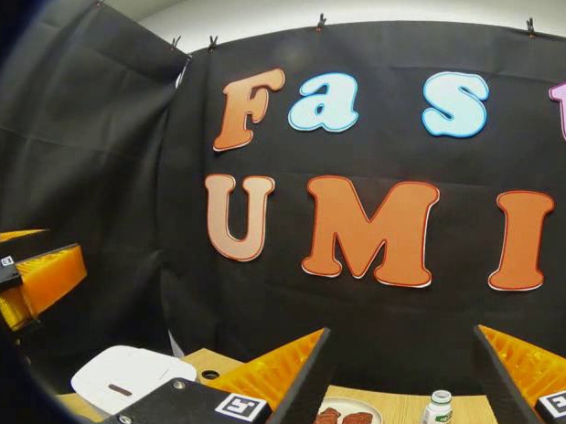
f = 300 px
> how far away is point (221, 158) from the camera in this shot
0.96m
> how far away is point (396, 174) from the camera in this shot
0.70m
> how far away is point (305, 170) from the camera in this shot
0.82m
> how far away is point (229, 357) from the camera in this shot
0.95m
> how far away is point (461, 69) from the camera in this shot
0.63m
